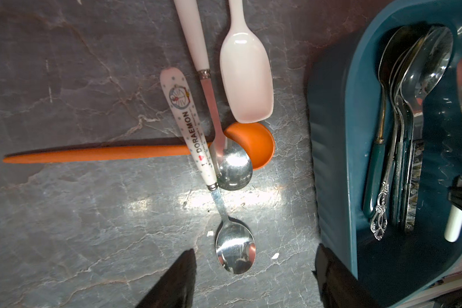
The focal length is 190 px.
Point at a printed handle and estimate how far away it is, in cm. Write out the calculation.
Position in the image: (174, 83)
Endpoints: (168, 69), (214, 184)
Span in the image = sqrt((214 - 168)^2 + (184 - 69)^2) = 124 px
Physical span: about 8.1 cm
Depth = focal length * physical span / span in the image = 190 * 8.1 / 124 = 12.4 cm
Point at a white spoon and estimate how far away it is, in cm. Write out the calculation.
Position in the image: (246, 75)
Endpoints: (220, 54), (263, 46)
Span in the image = sqrt((263 - 220)^2 + (54 - 46)^2) = 44 px
Physical span: about 3.3 cm
Depth = focal length * physical span / span in the image = 190 * 3.3 / 44 = 14.2 cm
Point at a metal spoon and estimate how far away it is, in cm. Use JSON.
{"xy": [233, 167], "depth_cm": 15.7}
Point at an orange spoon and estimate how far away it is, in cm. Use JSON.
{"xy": [252, 136], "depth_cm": 15.4}
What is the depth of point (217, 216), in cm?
17.6
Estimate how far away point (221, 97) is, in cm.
15.2
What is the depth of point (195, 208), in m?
0.167
